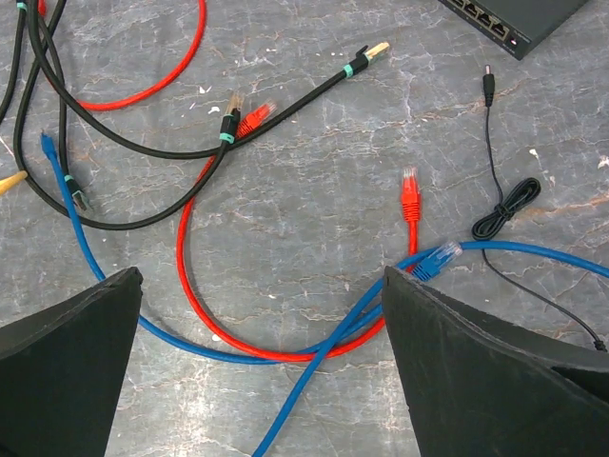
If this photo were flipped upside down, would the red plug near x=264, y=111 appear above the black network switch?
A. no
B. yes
B.
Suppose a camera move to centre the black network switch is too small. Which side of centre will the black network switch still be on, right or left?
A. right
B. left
A.
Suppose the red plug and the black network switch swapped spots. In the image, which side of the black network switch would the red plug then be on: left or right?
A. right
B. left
A.
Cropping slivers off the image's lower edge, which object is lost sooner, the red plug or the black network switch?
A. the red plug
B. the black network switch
A.
